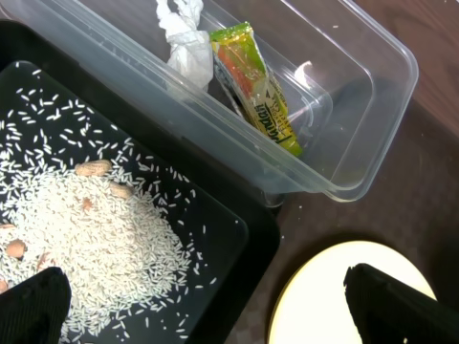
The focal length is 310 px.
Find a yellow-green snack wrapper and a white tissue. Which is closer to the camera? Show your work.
Yellow-green snack wrapper: at (248, 79), depth: about 27.7 cm
White tissue: at (190, 60), depth: about 25.1 cm
Comparison: 25.1 < 27.7
Closer to the camera: white tissue
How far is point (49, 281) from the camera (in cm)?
8.7
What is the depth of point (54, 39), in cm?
22.1
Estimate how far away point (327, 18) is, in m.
0.237
